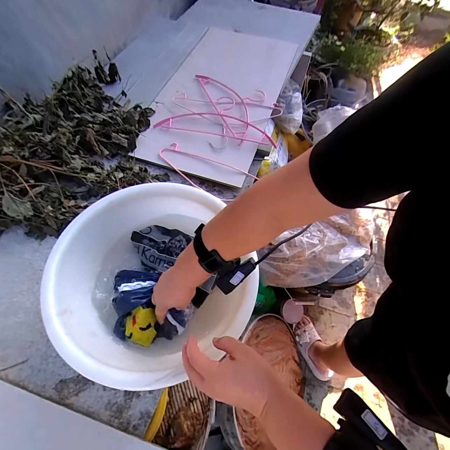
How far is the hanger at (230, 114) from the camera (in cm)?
83.6
